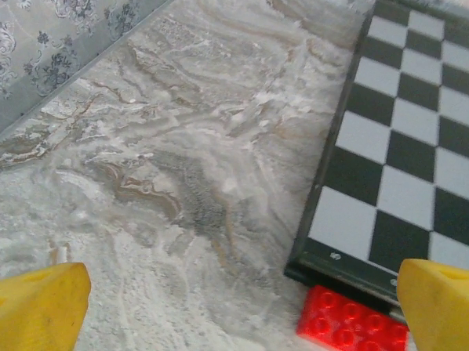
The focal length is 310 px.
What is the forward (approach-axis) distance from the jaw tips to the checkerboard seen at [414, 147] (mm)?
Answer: For the fingertips to be even with the checkerboard seen at [414, 147], the arm must advance 161mm.
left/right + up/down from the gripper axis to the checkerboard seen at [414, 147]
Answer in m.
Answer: To line the gripper up with the checkerboard seen at [414, 147] in its own frame, it should move 0.140m to the right and 0.023m down.
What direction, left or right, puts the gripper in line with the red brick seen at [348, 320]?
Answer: The red brick seen at [348, 320] lies to the gripper's right.
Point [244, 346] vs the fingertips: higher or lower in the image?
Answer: Point [244, 346] is lower in the image.
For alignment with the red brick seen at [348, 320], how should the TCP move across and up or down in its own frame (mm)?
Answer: The in-plane displacement from the gripper axis to the red brick seen at [348, 320] amounts to 67mm to the right and 99mm down.
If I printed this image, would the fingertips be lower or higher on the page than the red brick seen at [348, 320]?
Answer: The fingertips are higher in the image.
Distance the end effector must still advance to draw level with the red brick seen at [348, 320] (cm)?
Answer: For the fingertips to be even with the red brick seen at [348, 320], the arm must advance 6.2cm.
